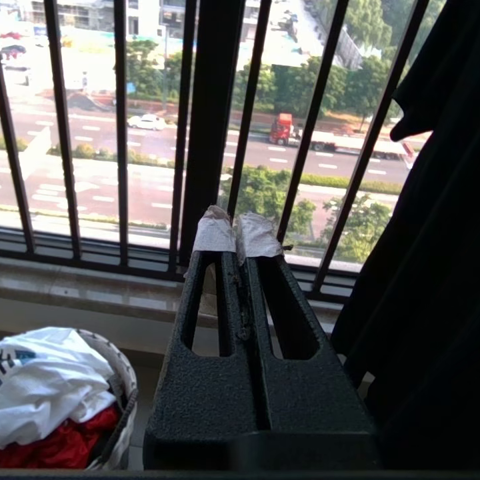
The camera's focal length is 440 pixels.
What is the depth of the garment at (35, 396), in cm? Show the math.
Real span ≈ 19.5 cm
Edges: (12, 337), (50, 432)
Span in pixels = √((50 − 12)² + (432 − 337)²) = 102 px
Depth = focal length × real span ÷ span in pixels = 440 × 19.5 ÷ 102 = 84.1 cm
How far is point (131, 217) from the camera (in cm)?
112.7
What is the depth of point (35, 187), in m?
1.077
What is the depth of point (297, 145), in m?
0.924
